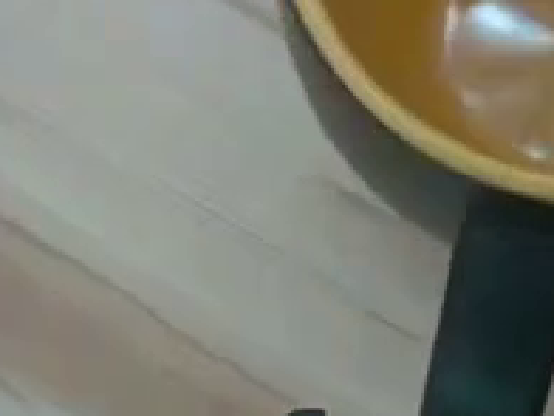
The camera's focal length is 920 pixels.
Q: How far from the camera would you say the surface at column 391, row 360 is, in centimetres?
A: 22.2 cm.
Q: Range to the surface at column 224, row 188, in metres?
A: 0.236 m.
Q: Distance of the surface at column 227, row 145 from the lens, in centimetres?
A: 23.6 cm.
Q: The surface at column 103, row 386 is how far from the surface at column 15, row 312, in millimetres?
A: 31 mm.
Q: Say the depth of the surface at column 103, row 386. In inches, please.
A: 9.5 in.
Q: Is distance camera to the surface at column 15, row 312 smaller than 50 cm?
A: Yes.
